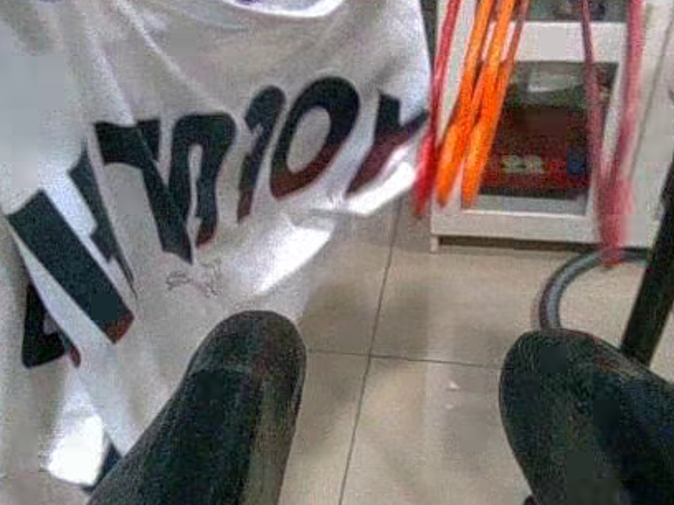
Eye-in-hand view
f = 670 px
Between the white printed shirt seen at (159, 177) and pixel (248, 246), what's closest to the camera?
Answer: The white printed shirt seen at (159, 177) is closer.
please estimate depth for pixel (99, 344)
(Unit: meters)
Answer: Around 0.401 m.
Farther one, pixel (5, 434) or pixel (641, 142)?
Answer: The more distant is pixel (641, 142).
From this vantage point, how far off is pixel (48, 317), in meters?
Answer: It's 0.384 m away.
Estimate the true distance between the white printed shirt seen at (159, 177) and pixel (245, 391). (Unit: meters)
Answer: Approximately 0.358 m.
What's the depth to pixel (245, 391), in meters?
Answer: 0.073 m or so.
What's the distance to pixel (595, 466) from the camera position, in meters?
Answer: Depth: 0.069 m.
